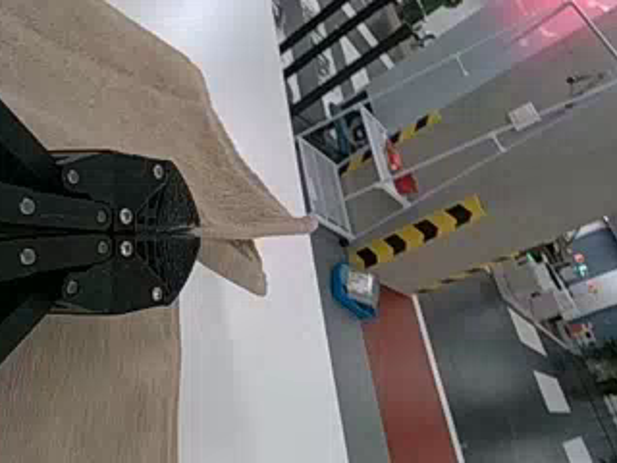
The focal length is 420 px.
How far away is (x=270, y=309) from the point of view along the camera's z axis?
40.2 cm

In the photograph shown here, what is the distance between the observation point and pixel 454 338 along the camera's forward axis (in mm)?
3465

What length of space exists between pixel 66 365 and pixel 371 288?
1.997 meters

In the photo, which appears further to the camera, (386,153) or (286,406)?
(386,153)

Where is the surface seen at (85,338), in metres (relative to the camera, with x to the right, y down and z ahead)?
(-0.124, 0.060, 0.243)

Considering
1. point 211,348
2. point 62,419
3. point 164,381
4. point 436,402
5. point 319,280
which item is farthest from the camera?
point 436,402

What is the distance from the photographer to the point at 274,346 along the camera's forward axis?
0.384m

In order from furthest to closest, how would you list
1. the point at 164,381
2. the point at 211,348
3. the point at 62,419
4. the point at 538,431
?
the point at 538,431 > the point at 211,348 > the point at 164,381 > the point at 62,419

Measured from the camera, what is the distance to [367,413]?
1966 mm

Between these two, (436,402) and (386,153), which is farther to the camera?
(436,402)

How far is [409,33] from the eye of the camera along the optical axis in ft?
6.833

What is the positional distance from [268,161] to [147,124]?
0.651ft

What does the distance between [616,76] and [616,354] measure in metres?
12.819

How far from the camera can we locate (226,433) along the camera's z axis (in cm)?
30.5

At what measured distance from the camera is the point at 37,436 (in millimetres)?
208

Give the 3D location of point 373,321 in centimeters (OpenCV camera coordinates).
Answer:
(37.9, 52.2, 242.1)

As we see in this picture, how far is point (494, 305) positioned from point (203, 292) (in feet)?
18.790

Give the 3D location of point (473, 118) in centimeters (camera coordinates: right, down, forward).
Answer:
(90.0, -61.7, 221.6)

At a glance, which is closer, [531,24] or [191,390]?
[191,390]

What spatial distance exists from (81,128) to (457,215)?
2.025 m

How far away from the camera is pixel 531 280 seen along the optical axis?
614.4 centimetres

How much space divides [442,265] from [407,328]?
0.534 m

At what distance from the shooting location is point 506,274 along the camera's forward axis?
6183mm
